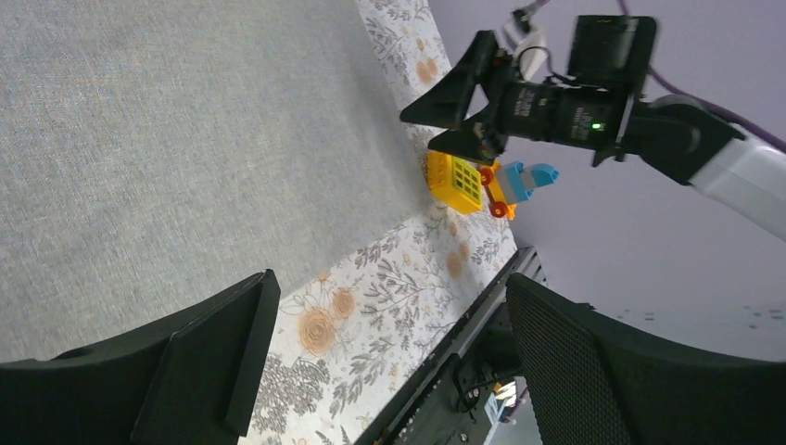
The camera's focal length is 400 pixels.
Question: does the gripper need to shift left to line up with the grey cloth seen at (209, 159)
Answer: Yes.

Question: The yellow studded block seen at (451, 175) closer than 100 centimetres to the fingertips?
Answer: Yes.

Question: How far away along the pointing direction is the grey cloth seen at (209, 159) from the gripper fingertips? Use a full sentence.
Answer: Looking down the gripper's axis, the fingertips are behind the grey cloth seen at (209, 159) by 16.3 centimetres.

